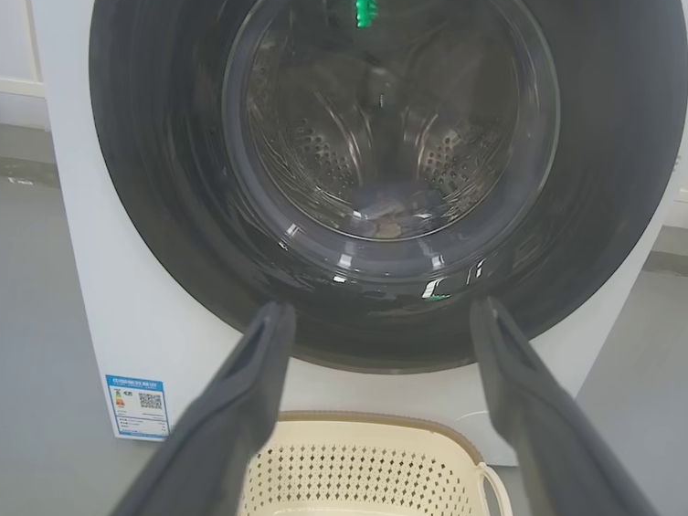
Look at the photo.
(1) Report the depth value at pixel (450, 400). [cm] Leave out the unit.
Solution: 55
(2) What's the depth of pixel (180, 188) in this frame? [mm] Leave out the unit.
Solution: 406
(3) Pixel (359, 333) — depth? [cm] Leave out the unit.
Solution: 45
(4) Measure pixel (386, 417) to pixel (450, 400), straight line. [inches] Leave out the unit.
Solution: 3
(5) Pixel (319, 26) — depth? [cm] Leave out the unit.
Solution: 37
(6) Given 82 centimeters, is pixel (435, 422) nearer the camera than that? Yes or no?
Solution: yes
